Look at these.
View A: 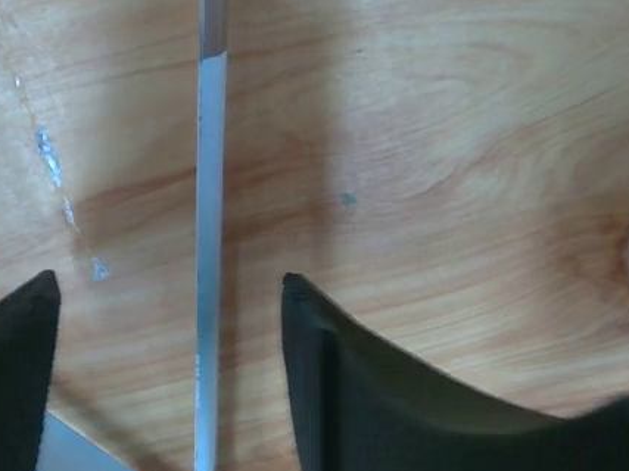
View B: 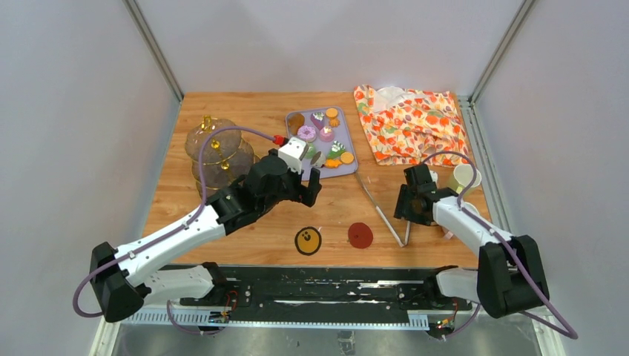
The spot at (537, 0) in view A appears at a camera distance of 140 millimeters.
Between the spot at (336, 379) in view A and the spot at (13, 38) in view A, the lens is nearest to the spot at (336, 379) in view A.
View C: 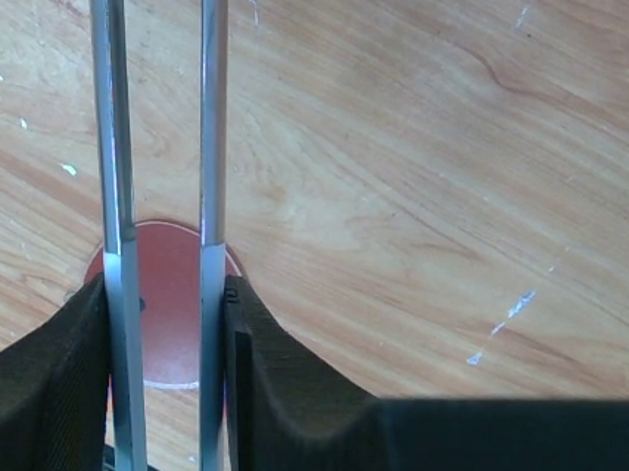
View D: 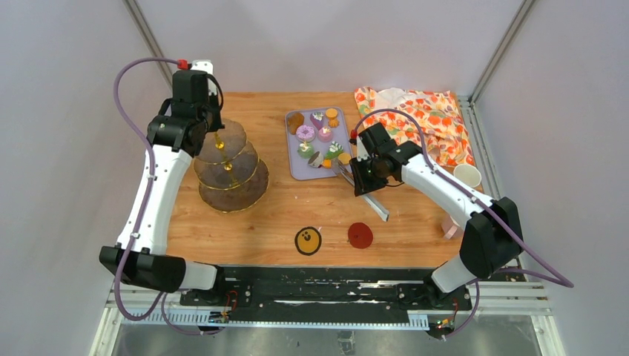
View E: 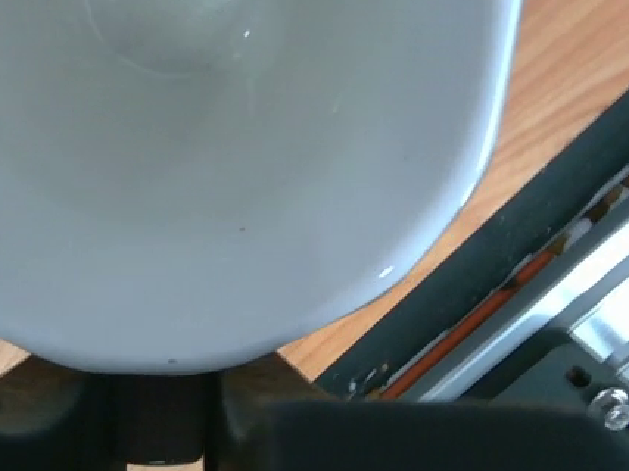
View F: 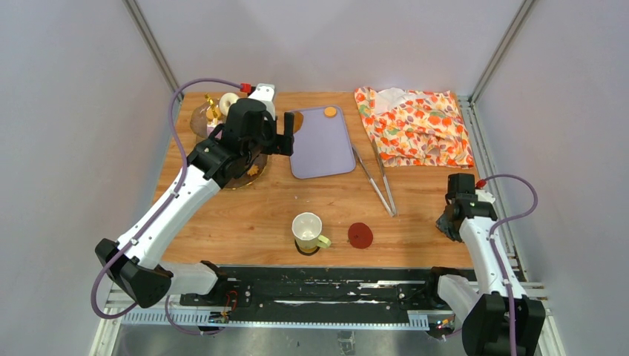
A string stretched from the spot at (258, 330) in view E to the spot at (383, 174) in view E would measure 27 millimeters.
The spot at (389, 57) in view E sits 91 millimeters from the camera.
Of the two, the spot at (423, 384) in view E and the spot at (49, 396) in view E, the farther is the spot at (423, 384) in view E.
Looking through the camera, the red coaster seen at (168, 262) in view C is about 270 millimeters away.
